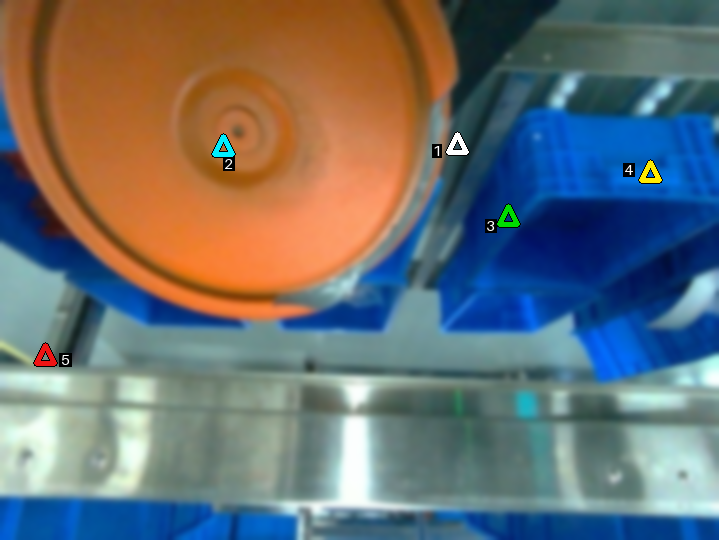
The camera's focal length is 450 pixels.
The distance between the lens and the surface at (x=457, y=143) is 84 cm.
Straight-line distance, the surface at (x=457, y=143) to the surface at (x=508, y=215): 17 cm.
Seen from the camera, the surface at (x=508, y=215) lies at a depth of 79 cm.
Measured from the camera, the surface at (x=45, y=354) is 114 cm away.
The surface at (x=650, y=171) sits 66 cm from the camera.
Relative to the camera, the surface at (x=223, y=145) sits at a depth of 8 cm.
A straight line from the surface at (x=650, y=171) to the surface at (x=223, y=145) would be 74 cm long.
